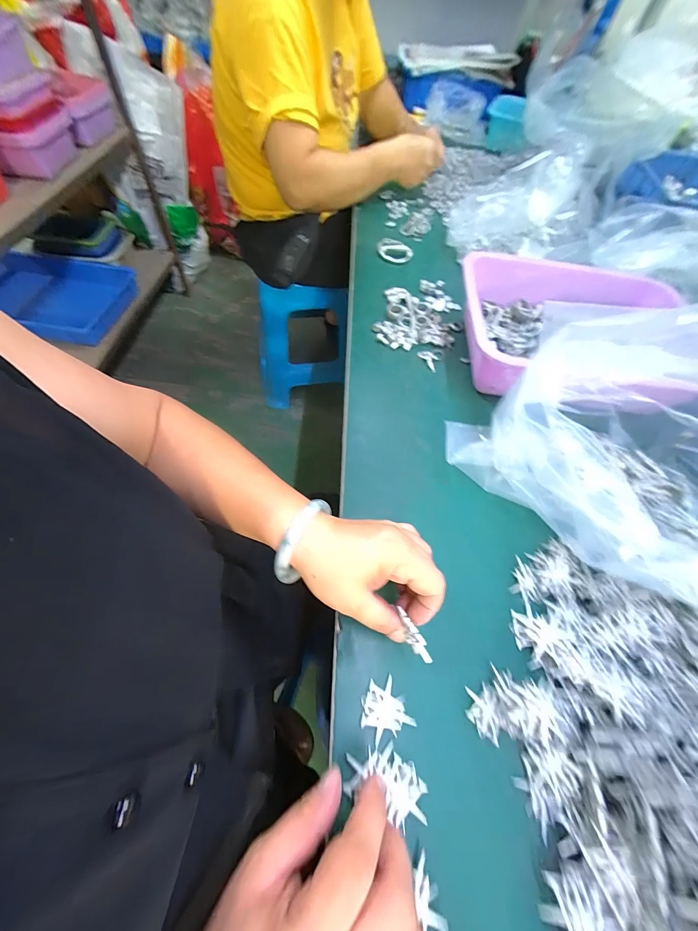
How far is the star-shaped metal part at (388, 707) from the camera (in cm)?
23.2
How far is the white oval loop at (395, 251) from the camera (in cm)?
55.1
